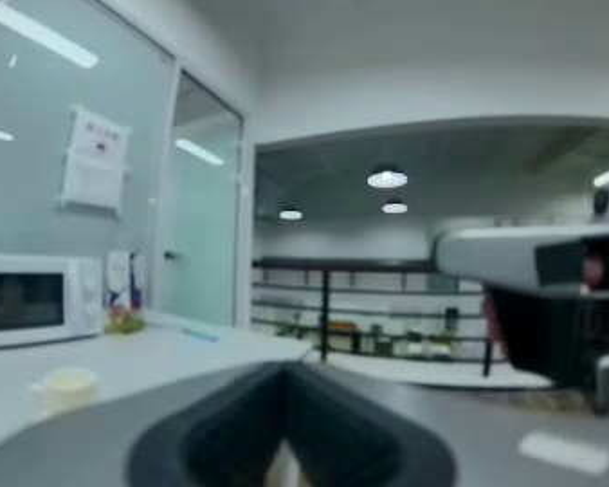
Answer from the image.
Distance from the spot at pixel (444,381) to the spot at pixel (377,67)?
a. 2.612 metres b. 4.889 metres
a
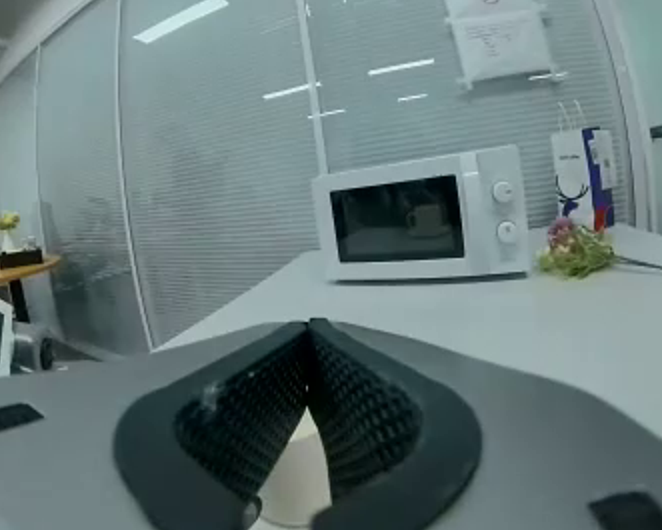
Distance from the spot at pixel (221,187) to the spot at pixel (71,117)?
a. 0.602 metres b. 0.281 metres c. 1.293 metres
c
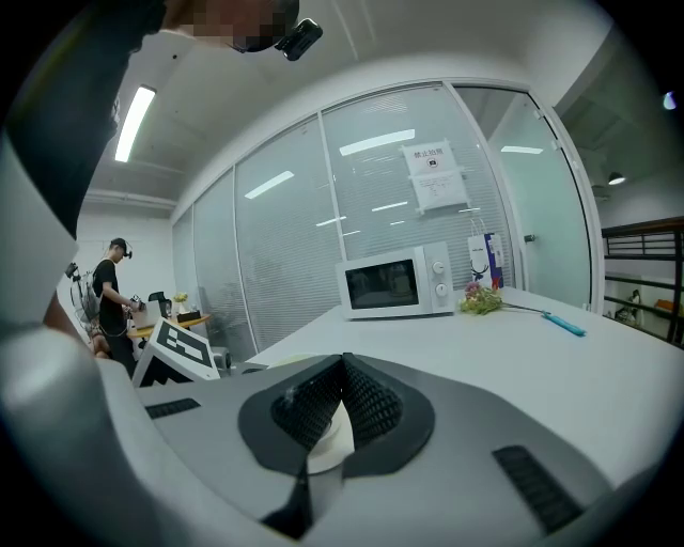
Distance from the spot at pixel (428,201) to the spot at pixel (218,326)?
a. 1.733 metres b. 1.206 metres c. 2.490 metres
c
